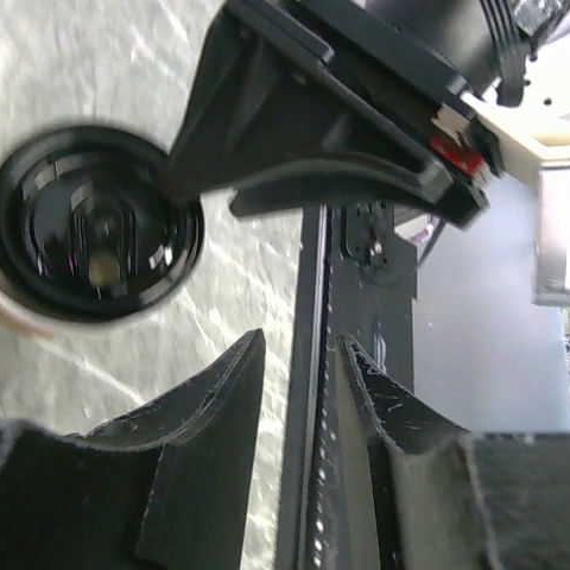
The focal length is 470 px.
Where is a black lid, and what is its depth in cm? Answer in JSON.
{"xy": [83, 232], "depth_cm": 21.3}
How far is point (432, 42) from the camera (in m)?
0.150
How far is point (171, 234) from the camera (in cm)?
22.2
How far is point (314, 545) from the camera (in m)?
0.359
